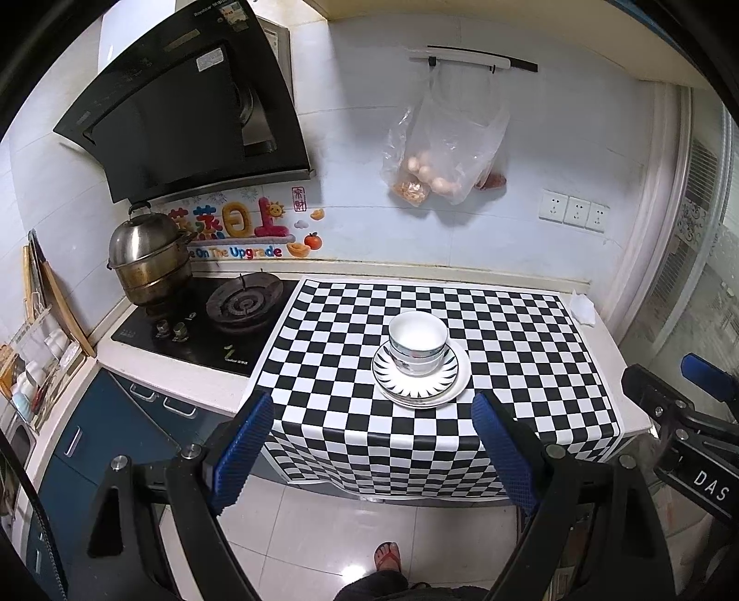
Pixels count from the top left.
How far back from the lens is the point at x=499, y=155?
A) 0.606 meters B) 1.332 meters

A

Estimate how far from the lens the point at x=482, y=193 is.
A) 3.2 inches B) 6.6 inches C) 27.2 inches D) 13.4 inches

C

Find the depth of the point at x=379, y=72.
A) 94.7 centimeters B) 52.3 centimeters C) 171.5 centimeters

B

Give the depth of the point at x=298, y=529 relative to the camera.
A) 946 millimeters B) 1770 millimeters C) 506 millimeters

A

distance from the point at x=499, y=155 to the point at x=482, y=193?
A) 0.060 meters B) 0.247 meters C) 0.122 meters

C

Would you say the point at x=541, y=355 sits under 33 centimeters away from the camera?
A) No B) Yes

A

